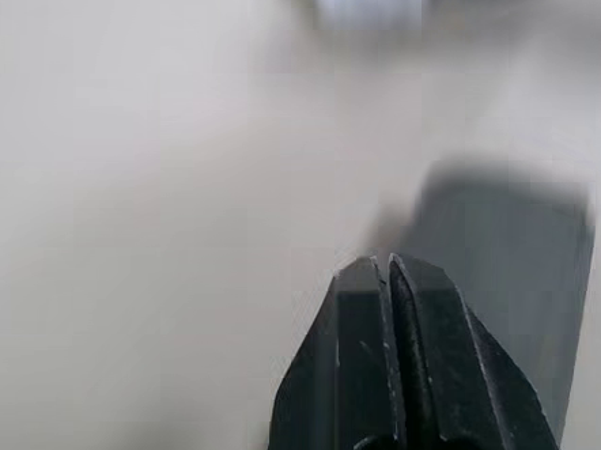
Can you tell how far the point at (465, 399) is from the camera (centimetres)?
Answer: Its depth is about 5.9 centimetres.
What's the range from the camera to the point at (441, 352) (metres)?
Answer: Depth: 0.065 metres.
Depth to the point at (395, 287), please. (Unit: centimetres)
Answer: I'd estimate 7.9 centimetres.
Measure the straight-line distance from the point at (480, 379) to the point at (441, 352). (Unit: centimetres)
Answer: Somewhere around 0.6 centimetres.
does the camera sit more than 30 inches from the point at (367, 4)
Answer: no
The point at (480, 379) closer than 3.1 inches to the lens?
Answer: yes
